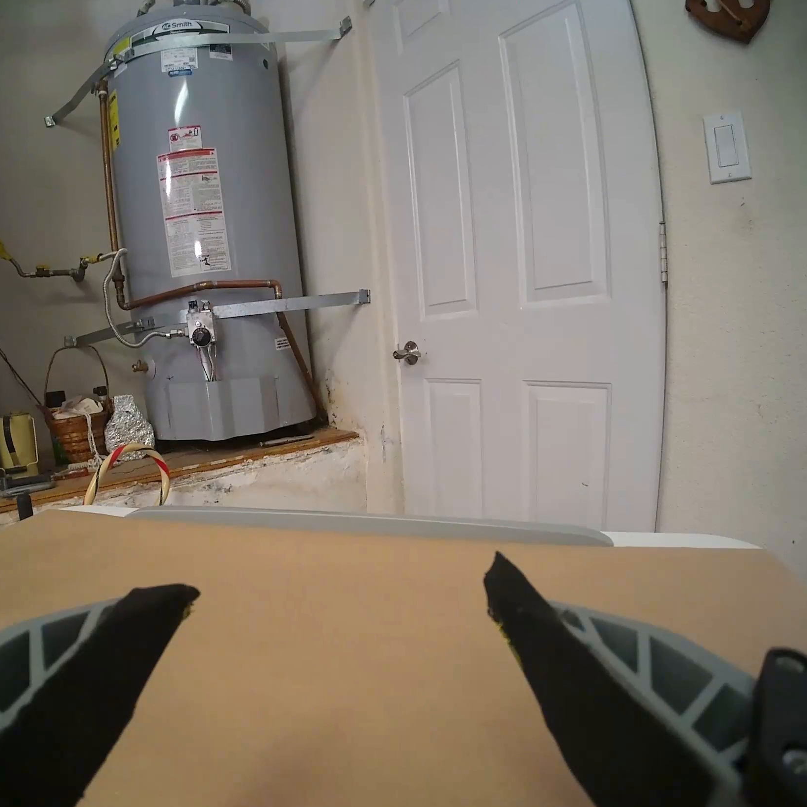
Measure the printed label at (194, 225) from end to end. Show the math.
Actual size ≈ 38.6 cm
Opposite edges: (185, 150), (201, 273)
Apparent size = √((201 - 185)² + (273 - 150)²) = 124 px
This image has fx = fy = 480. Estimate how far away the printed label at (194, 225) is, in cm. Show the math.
Depth = focal length × actual size / apparent size = 480 × 38.6 / 124 = 149.4 cm
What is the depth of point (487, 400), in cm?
120.9
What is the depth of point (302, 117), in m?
1.57
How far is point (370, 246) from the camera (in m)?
1.44
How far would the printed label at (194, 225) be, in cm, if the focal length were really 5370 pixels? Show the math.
Depth = focal length × actual size / apparent size = 5370 × 38.6 / 124 = 1671.6 cm
